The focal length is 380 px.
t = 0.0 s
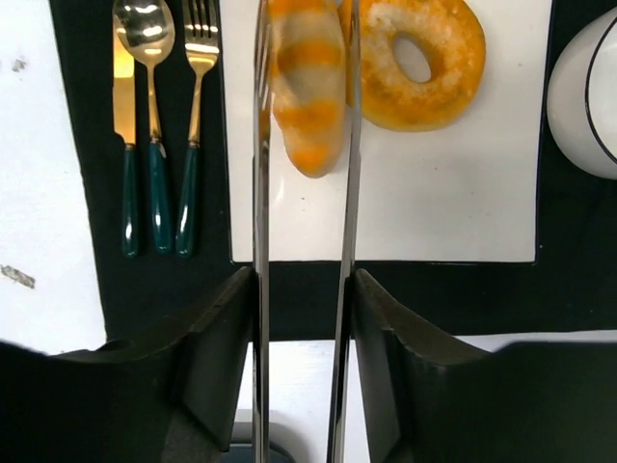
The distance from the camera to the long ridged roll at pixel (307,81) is 0.207 m.
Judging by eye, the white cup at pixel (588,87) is 0.233 m from the camera.
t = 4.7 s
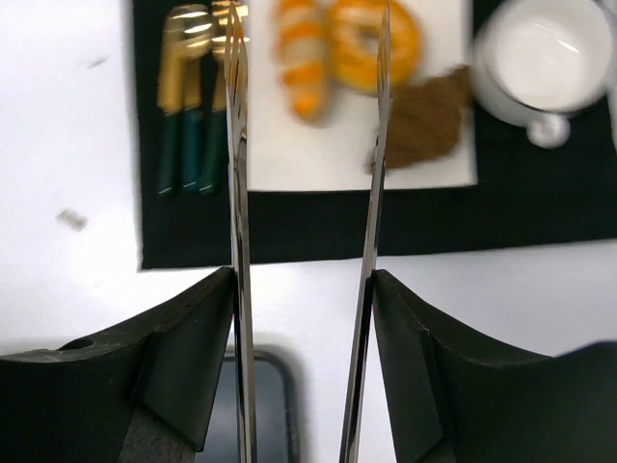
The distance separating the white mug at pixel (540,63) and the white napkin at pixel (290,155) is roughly 0.237 m.
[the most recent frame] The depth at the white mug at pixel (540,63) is 0.331 m.
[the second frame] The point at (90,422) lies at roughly 0.059 m from the camera.
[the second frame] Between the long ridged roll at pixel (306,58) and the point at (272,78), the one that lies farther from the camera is the point at (272,78).
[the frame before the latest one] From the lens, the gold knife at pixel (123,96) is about 0.271 m away.
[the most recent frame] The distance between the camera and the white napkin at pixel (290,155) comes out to 0.359 m.
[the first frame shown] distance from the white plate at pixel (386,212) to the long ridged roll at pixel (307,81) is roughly 0.106 m
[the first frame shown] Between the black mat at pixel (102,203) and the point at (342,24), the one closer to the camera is the point at (342,24).
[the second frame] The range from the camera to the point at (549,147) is 0.348 m.
